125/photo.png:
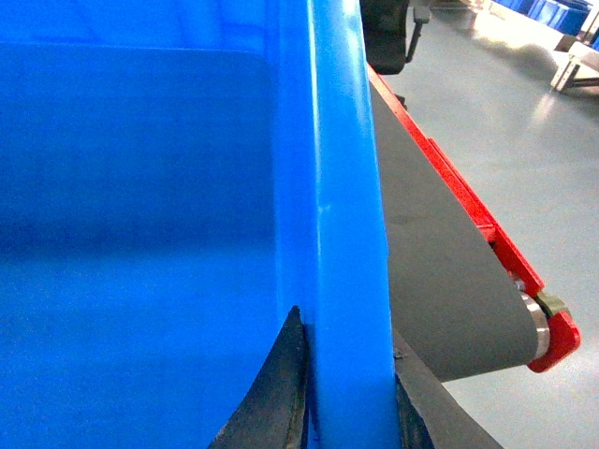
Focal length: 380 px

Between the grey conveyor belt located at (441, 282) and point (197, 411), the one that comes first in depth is point (197, 411).
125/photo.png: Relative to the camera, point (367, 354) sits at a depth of 2.8 in.
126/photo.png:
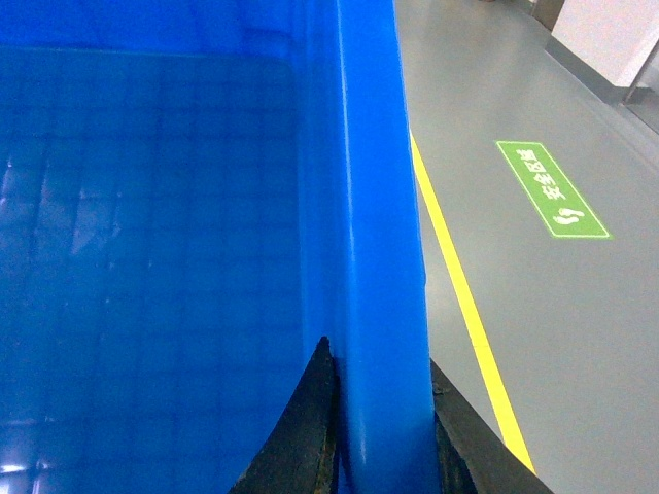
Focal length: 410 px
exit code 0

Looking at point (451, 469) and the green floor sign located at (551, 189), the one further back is the green floor sign located at (551, 189).
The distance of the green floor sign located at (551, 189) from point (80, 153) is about 77.4 in.
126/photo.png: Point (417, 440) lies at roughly 2.8 in from the camera.
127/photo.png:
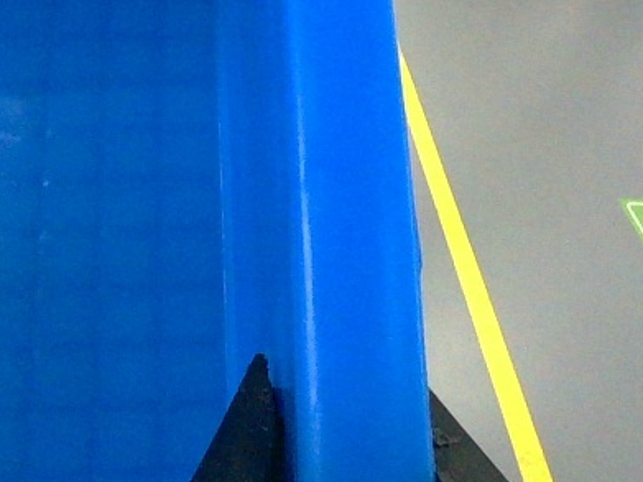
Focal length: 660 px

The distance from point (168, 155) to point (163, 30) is 2.1 in.
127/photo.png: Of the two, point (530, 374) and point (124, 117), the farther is point (530, 374).
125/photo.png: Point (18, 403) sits 7.8 in from the camera.
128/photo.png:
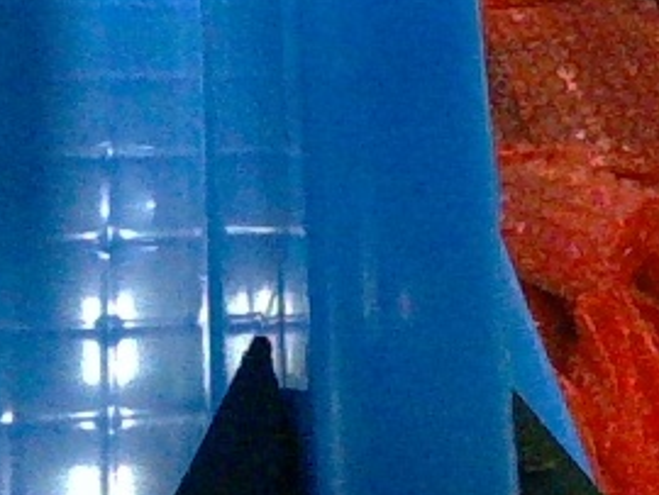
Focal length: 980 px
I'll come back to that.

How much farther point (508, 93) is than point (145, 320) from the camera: 8.5 in.
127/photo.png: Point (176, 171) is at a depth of 9.6 in.
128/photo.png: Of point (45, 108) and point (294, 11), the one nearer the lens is point (294, 11).
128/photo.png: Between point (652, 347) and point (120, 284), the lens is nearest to point (120, 284).
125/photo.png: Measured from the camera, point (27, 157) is 9.5 in away.
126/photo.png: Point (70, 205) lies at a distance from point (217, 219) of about 3.4 in.
